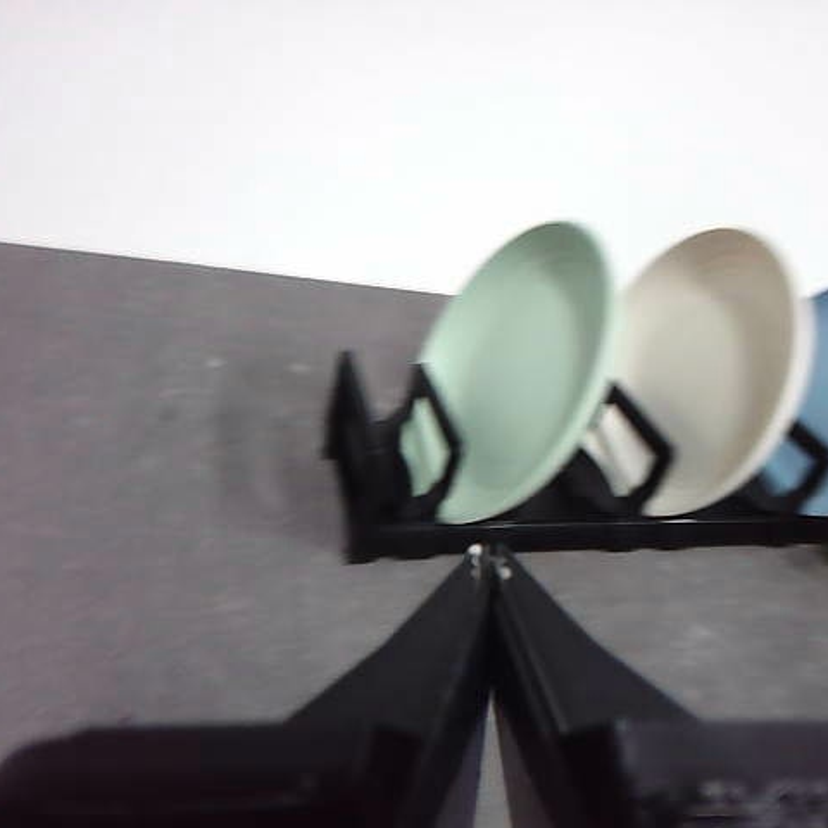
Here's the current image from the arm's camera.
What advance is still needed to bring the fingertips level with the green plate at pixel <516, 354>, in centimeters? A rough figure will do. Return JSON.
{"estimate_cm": 40}
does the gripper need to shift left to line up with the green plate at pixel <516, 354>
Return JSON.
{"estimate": false}
